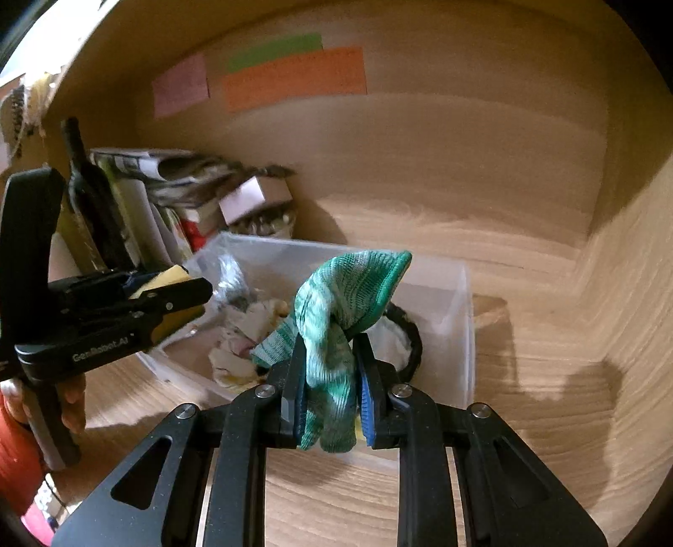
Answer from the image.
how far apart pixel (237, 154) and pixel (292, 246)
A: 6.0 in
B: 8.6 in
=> B
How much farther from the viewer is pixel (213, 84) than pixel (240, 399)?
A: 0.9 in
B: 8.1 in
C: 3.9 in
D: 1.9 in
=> B
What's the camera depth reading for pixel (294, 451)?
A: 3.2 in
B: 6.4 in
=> B
